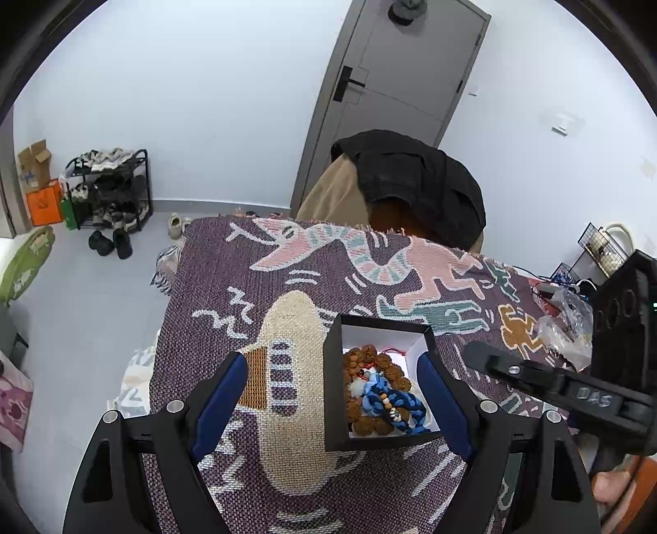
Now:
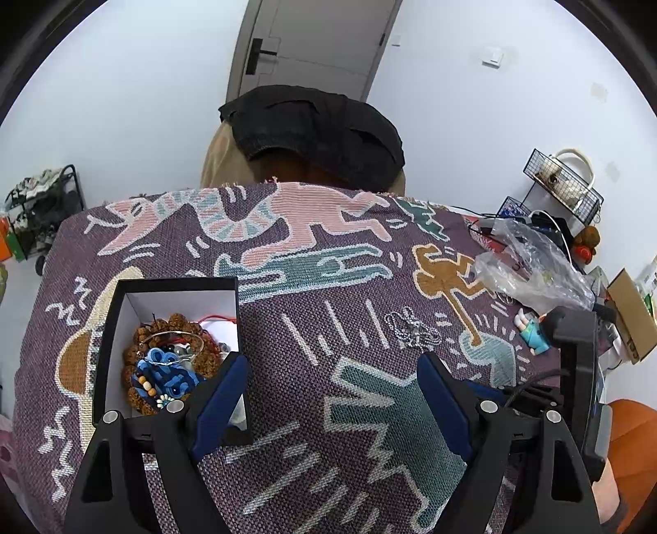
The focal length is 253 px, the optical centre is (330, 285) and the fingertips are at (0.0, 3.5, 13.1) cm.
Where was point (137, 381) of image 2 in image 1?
[378, 399]
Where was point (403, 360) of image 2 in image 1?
[497, 391]
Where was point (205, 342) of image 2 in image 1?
[397, 370]
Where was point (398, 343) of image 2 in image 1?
[494, 379]
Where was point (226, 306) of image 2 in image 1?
[407, 343]
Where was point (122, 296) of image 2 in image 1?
[338, 327]
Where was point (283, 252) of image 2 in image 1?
[421, 300]
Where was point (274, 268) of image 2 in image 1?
[418, 313]
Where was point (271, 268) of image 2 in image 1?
[417, 313]
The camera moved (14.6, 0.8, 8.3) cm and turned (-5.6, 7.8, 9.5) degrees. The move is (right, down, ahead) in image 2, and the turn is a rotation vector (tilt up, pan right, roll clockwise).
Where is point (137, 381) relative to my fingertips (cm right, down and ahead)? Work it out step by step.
Same point in image 1: (378, 399)
Lens distortion: too large to triangulate
Depth by eye ≈ 11.9 cm
Right of the camera ≈ -12.5 cm
Down from the camera ≈ 6.2 cm
Offset = (right, down, depth) - fingertips = (-12.5, 6.2, 11.9) - (0.0, 3.5, 13.1) = (-12.5, 2.7, -1.2) cm
Between the fingers? no
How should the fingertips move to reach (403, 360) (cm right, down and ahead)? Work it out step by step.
Same point in image 1: (497, 391)
Lens distortion: too large to triangulate
Depth by eye ≈ 24.5 cm
Right of the camera ≈ 7.4 cm
Down from the camera ≈ 7.7 cm
Offset = (right, down, depth) - fingertips = (7.4, 7.7, 24.5) - (0.0, 3.5, 13.1) = (7.4, 4.2, 11.4) cm
Between the fingers? no
